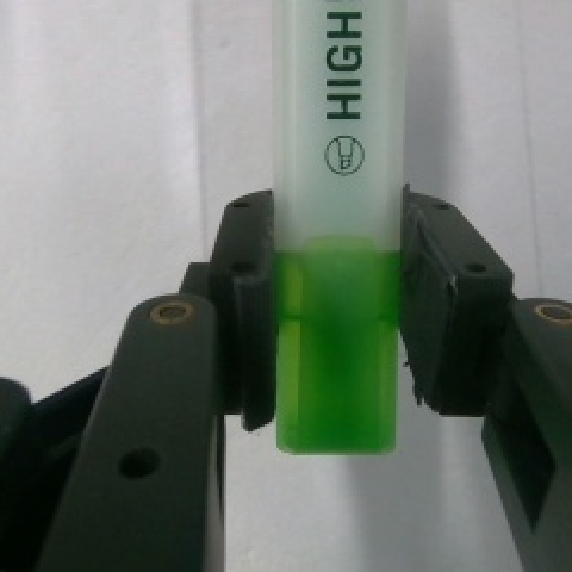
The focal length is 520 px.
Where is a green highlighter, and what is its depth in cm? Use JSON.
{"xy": [339, 239], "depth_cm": 8.9}
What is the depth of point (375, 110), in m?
0.09
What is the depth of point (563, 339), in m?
0.07
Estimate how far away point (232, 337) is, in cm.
7.9
